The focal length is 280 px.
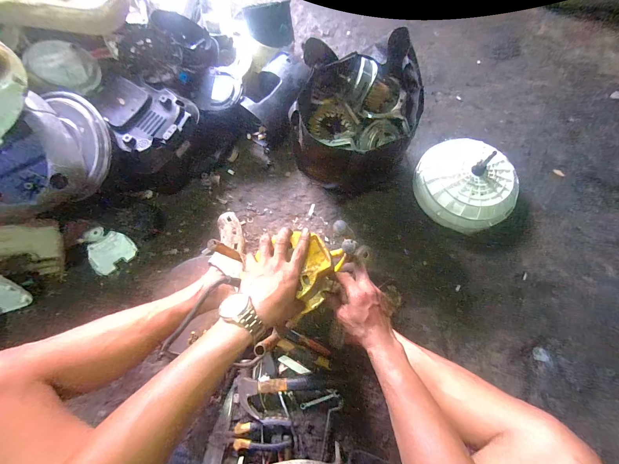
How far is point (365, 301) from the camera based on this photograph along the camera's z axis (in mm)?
451

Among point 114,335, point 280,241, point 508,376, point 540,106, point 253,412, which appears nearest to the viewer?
point 280,241

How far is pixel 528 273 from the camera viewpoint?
2.627 feet

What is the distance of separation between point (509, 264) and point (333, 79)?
0.734 m

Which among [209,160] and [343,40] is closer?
[209,160]

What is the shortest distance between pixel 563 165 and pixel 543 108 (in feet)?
0.849

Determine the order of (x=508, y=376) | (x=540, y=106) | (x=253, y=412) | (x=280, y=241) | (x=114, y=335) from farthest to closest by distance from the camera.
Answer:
(x=540, y=106)
(x=508, y=376)
(x=253, y=412)
(x=114, y=335)
(x=280, y=241)

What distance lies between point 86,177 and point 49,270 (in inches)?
11.65

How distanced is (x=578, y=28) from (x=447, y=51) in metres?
0.621

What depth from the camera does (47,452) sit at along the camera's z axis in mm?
383

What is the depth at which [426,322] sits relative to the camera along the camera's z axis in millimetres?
756

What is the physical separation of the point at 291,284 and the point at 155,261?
573mm

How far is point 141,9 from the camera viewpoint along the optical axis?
0.860 m

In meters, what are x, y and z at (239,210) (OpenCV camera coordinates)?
(-0.221, -0.067, 0.877)

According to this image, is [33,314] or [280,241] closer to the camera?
[280,241]

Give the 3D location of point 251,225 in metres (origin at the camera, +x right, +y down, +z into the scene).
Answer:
(-0.178, -0.021, 0.853)

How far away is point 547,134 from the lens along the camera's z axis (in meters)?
0.977

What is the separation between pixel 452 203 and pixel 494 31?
820 millimetres

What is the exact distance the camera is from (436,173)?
83.6 centimetres

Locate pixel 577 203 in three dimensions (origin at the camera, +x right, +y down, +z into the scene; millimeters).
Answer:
(833, -87, 871)

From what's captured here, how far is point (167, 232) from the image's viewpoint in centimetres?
82.6

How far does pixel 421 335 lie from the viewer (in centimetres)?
74.5

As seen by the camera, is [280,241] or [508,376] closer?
[280,241]
